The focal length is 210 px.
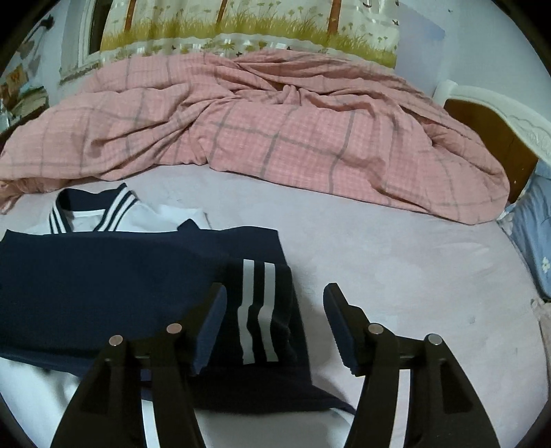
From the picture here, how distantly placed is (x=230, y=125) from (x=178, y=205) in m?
0.170

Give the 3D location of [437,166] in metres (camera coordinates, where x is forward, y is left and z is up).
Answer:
(0.360, -0.374, 0.150)

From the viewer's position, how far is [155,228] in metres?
0.231

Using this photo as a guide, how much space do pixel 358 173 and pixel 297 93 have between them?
10.43 inches

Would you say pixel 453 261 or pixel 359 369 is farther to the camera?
pixel 453 261

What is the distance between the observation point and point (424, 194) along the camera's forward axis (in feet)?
1.118

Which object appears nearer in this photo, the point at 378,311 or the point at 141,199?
the point at 378,311

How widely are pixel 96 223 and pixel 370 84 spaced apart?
2.166 feet

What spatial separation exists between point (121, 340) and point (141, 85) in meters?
0.517

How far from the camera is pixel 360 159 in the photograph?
324 millimetres

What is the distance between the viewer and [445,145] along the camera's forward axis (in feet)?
1.442

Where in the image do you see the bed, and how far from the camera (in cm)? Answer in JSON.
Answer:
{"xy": [413, 276], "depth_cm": 24.7}

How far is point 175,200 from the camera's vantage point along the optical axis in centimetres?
29.2

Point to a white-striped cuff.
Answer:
(258, 310)

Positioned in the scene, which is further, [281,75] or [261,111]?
[281,75]

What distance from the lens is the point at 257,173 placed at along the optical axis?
34.0 cm

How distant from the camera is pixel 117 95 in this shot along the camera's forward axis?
27.9 centimetres

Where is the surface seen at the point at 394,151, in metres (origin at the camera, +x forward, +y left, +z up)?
(0.327, -0.224, 0.150)

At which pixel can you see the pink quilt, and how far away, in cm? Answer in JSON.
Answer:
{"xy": [276, 138], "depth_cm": 32.5}

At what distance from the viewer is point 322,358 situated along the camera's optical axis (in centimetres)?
16.9
